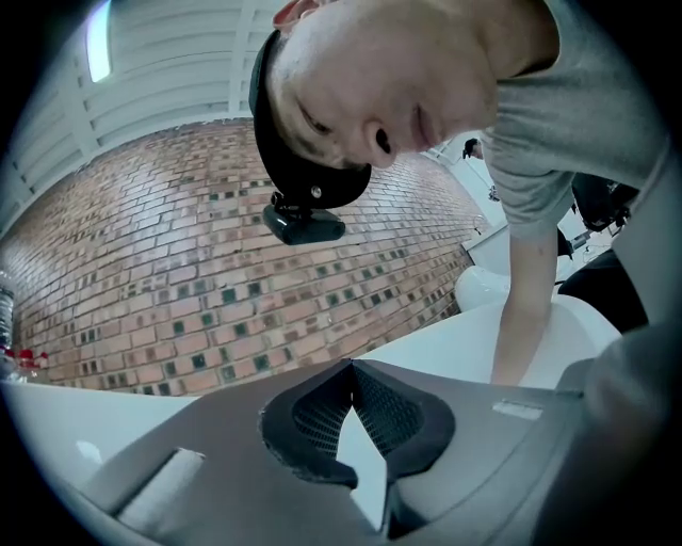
The brick wall at (213,268) and the surface at (429,169) differ in depth, and the closer of them is the brick wall at (213,268).
The z-distance from the camera to the surface at (215,228) is 53.3 cm.
From where the picture was taken, the surface at (259,160) is about 76.0 cm away.
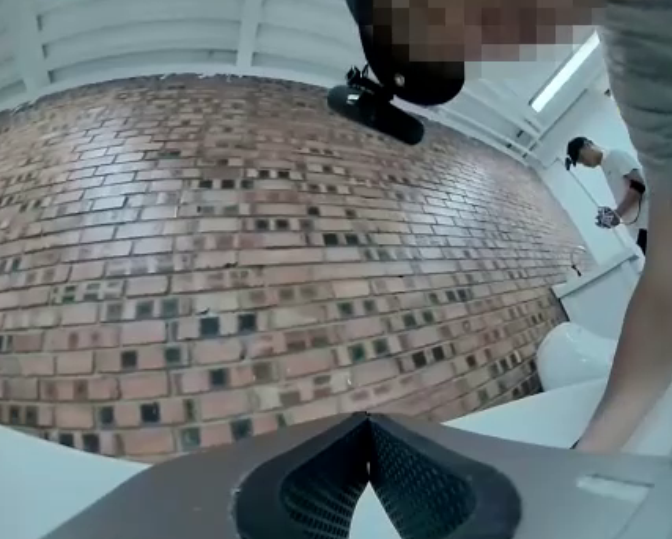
The surface at (494,131) and the brick wall at (211,276) differ in depth, and the closer of them is the brick wall at (211,276).
The z-distance from the camera to the surface at (465,101) is 177.3 cm.
From where the picture was taken, the surface at (334,219) is about 80.2 cm away.
